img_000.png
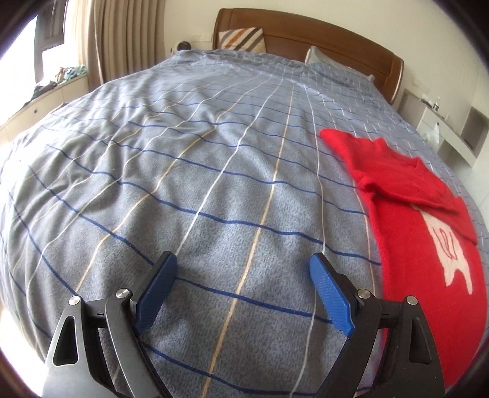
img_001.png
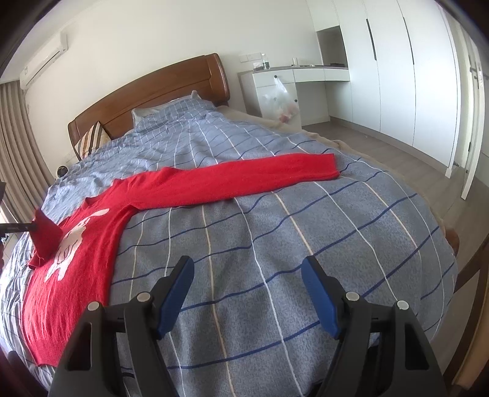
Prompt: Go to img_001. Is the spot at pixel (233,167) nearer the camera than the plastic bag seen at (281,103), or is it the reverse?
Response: the spot at pixel (233,167)

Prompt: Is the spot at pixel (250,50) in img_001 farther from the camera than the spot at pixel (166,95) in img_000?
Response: yes

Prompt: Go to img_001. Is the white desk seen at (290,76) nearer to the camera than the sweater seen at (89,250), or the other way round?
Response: the sweater

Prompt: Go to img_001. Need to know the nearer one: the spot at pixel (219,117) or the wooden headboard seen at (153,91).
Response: the spot at pixel (219,117)

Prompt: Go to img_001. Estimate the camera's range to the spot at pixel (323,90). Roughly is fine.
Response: 1929 mm

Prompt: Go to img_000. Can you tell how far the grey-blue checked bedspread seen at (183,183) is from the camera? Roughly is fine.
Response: 157 mm

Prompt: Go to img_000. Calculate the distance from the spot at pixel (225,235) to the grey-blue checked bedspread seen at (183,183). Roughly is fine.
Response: 62 mm

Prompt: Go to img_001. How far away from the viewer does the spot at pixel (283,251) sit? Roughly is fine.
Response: 162 mm

